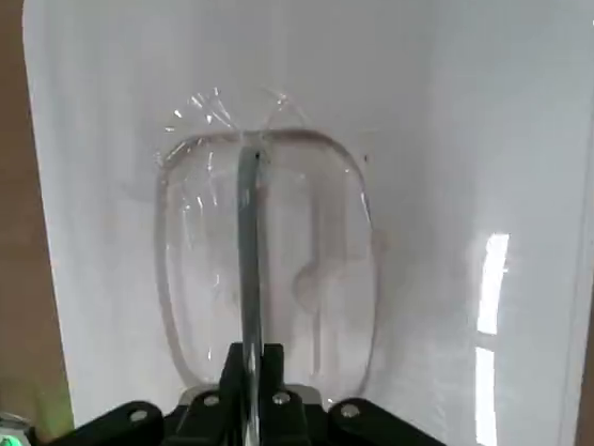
Operator: How much further from the camera does point (38, 441) appear to be than point (561, 27)? I need it in centimetres.
Robot: About 38 centimetres.
Operator: Can you tell how far point (324, 245) is from the camera? I need it in centimetres.
Robot: About 20 centimetres.
Operator: I want to know how far point (567, 6) is from the camera. I need it in centimetres.
Robot: About 16 centimetres.
Operator: how far is point (38, 441) from point (567, 6) in real life
I need it in centimetres.
Robot: About 70 centimetres.
Operator: Quick one: depth of point (361, 214)? I need it in centimetres.
Robot: About 19 centimetres.
Operator: How far apart, point to point, are point (443, 343) and point (324, 245)? I need it in centimetres.
Robot: About 8 centimetres.
